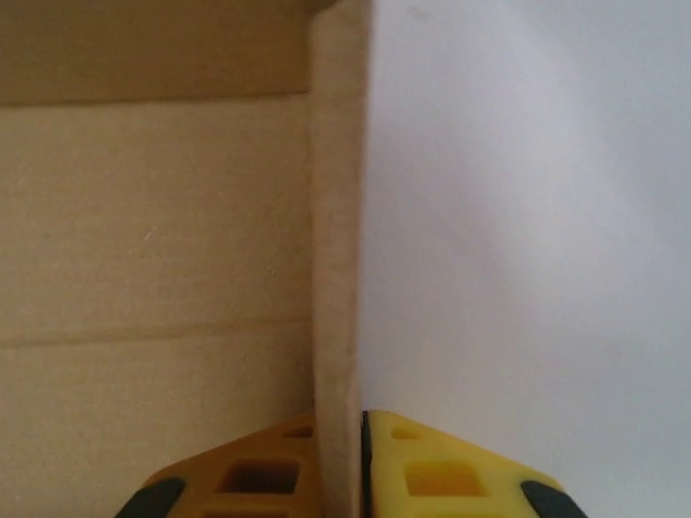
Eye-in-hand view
Depth to the surface at (197, 117), please. Answer in cm.
Answer:
10.1cm
Depth to the surface at (470, 352), please. Answer in cm.
Answer:
9.7cm
Depth to the surface at (188, 446), please. Answer in cm.
Answer:
10.5cm
Depth to the surface at (599, 306), please. Answer in cm.
Answer:
9.8cm
Depth to the surface at (651, 348), please. Answer in cm.
Answer:
9.9cm
Depth to the surface at (664, 144), please. Answer in cm.
Answer:
9.5cm
What depth does the camera see the surface at (495, 58) at, in cm?
Answer:
9.2cm
